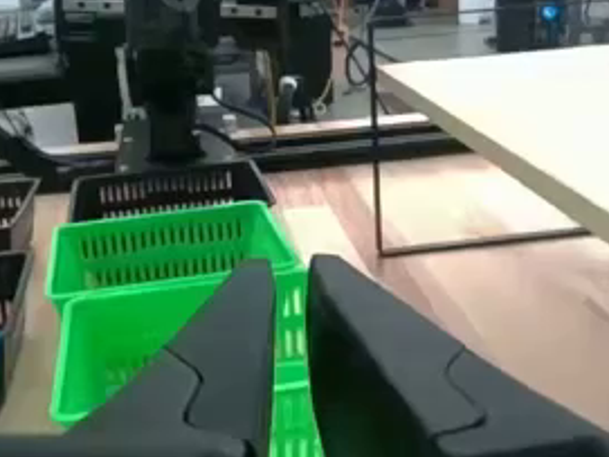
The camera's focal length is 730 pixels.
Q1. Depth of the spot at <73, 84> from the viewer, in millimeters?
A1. 1118 mm.

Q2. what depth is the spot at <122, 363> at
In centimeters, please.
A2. 43.1 cm.

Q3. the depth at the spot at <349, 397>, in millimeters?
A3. 88 mm.

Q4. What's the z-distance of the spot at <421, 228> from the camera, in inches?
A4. 24.6 in.

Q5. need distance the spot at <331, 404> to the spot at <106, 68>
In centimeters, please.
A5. 111.8 cm.

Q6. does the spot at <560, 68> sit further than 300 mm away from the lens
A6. Yes.

